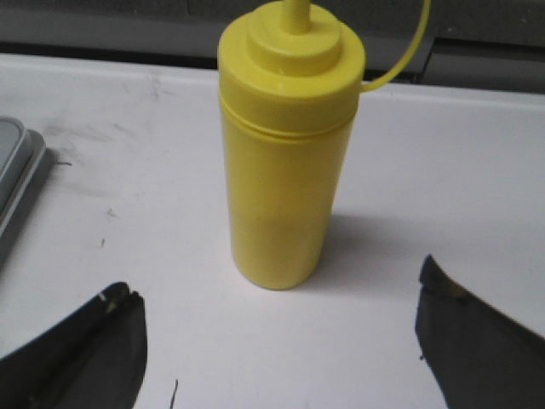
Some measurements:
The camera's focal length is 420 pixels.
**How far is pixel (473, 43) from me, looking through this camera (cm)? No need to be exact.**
39 centimetres.

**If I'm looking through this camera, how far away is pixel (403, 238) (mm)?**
315 millimetres.

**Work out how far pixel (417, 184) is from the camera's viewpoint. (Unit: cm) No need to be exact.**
35 centimetres.

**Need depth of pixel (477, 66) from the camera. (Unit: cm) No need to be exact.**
41 centimetres.

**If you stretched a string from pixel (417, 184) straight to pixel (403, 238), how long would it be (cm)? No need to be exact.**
6 centimetres.

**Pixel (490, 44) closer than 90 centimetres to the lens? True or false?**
True.

